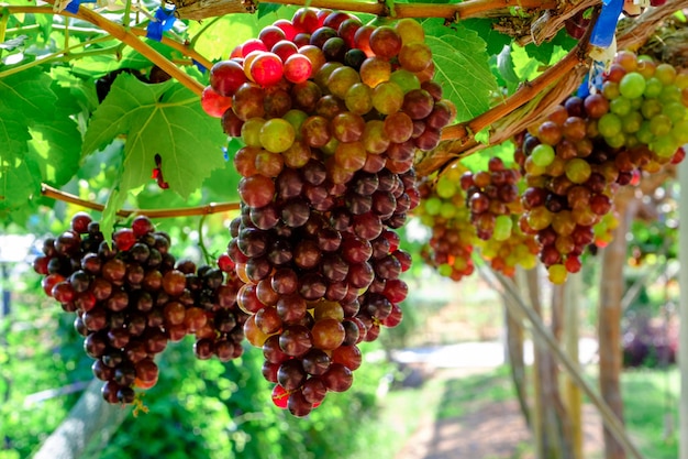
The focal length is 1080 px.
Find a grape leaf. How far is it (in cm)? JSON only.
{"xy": [155, 135], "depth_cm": 83.3}
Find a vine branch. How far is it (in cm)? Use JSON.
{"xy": [129, 212], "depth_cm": 87.3}
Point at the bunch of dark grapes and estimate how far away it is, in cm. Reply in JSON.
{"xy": [323, 187], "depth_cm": 57.6}
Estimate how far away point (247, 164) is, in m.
0.57
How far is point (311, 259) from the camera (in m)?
0.58
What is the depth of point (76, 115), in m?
0.88
